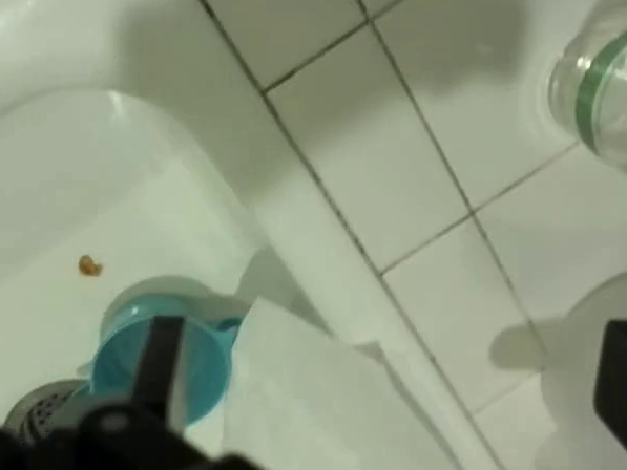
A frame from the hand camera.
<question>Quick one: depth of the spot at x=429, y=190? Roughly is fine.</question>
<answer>roughly 385 millimeters</answer>
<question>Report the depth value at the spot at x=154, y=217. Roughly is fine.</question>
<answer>roughly 515 millimeters</answer>
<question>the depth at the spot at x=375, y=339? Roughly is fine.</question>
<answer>roughly 406 millimeters</answer>
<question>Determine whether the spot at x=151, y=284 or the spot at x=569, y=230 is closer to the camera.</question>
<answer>the spot at x=569, y=230</answer>
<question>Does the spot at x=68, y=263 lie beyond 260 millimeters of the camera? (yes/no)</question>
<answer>yes</answer>
